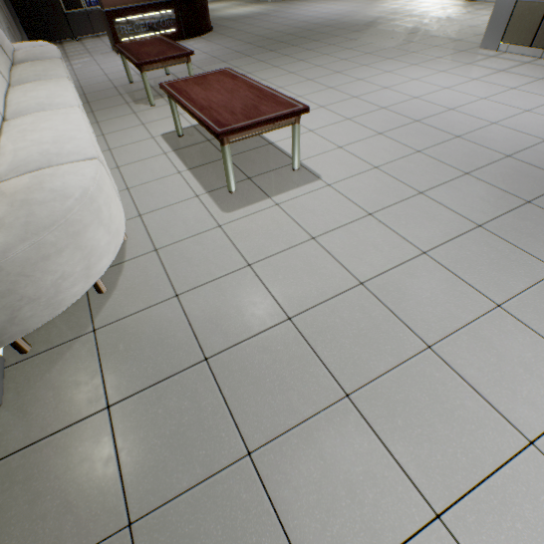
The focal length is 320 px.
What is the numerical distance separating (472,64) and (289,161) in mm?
3692

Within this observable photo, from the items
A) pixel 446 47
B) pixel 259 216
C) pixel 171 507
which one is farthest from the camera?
pixel 446 47

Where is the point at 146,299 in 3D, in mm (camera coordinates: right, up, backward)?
(-774, -170, -1919)

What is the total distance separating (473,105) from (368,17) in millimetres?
5856

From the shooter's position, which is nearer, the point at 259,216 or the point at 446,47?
the point at 259,216

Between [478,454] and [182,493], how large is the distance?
1.17 meters

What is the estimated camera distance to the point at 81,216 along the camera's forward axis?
1639 millimetres

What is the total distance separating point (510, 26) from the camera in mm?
4858

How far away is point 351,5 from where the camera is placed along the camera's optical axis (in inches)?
365

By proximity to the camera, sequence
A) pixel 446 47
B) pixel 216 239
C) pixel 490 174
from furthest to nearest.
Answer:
pixel 446 47 > pixel 490 174 > pixel 216 239

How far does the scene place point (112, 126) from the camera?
400 centimetres

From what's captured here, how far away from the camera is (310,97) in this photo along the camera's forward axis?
4246 millimetres

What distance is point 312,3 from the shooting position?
10.1 meters

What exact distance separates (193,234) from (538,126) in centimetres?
346

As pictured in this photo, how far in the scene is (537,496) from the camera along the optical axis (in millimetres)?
1187

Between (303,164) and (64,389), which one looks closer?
(64,389)

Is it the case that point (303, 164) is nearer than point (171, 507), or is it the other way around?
point (171, 507)

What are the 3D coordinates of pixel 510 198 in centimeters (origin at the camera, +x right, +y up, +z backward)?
(174, 53, -245)

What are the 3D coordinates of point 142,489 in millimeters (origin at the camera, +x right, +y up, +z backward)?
(-514, -864, -1222)

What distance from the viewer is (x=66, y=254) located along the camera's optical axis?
1.57 metres

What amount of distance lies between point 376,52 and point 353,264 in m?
5.23

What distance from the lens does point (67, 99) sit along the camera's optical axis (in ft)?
9.40

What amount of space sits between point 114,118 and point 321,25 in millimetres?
5941
